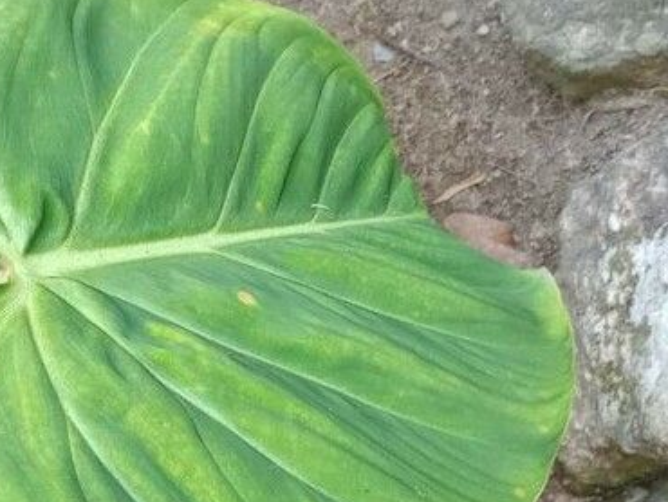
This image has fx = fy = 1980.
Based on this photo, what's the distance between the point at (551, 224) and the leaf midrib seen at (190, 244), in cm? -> 45.6 cm.
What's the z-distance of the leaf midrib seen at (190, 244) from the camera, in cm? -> 111.0 cm.
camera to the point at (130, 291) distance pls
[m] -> 1.082 m.
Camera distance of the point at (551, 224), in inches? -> 58.4 in.
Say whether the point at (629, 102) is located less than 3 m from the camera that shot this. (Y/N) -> Y.
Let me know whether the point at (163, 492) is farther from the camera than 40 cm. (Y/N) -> Y.
